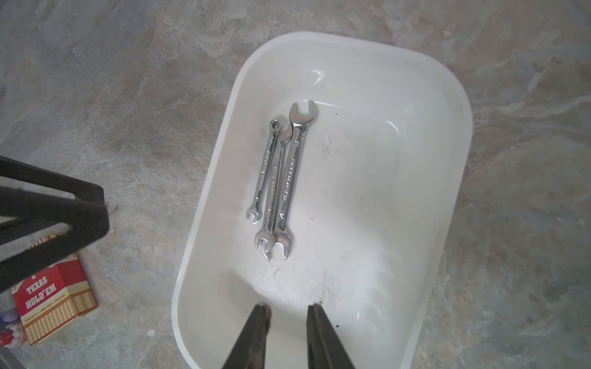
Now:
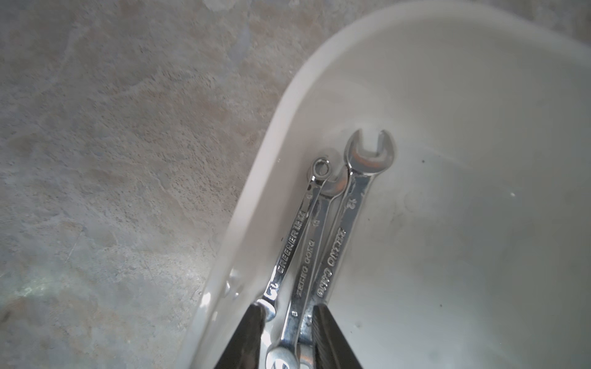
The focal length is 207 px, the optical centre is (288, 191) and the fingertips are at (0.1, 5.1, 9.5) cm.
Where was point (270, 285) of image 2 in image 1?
[254, 198]
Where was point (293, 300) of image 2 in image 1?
[269, 205]
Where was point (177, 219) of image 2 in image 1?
[200, 172]
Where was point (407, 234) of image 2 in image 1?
[333, 157]
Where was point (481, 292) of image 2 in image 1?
[385, 186]
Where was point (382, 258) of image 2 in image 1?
[321, 174]
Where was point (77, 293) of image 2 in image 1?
[145, 225]
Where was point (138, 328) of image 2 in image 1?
[180, 242]
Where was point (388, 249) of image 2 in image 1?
[324, 168]
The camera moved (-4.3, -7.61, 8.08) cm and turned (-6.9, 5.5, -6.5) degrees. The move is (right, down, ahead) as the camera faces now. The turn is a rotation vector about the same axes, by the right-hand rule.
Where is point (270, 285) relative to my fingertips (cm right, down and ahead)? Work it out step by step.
Match in image 1: (254, 198)
Lens distortion: small
Corrected for the turn = (254, 198) rotated by (6.9, -5.5, 6.5) degrees = (234, 168)
Disparity in y = 168 − 285 = -117 px
Pixels from centre = 168 − 191 = -23 px
Depth = (focal length × move down − pixels from centre × move ahead) ÷ disparity = (207 × (-7.61) − (-23) × 8.08) ÷ (-117) = (-1575.27 − (-185.84)) ÷ (-117) = -1389.43 ÷ (-117) = 11.9 cm
Right of the camera ≈ -1.0 cm
Down from the camera ≈ 5.0 cm
From the fingertips = (right, down, depth) − fingertips = (-1.0, 5.0, 11.9) − (0.1, 5.1, 9.5) = (-1.1, -0.1, 2.4) cm
Is that point where the fingertips would close? no
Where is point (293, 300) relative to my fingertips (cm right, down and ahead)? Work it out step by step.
Match in image 1: (269, 205)
Lens distortion: small
Corrected for the turn = (269, 205) rotated by (6.9, -5.5, 6.5) degrees = (249, 177)
Disparity in y = 177 − 300 = -123 px
Pixels from centre = 177 − 191 = -14 px
Depth = (focal length × move down − pixels from centre × move ahead) ÷ disparity = (207 × (-7.61) − (-14) × 8.08) ÷ (-123) = (-1575.27 − (-113.12)) ÷ (-123) = -1462.15 ÷ (-123) = 11.9 cm
Right of the camera ≈ 0.3 cm
Down from the camera ≈ 5.9 cm
From the fingertips = (right, down, depth) − fingertips = (0.3, 5.9, 11.9) − (0.1, 5.1, 9.5) = (0.2, 0.8, 2.4) cm
Is that point where the fingertips would close? no
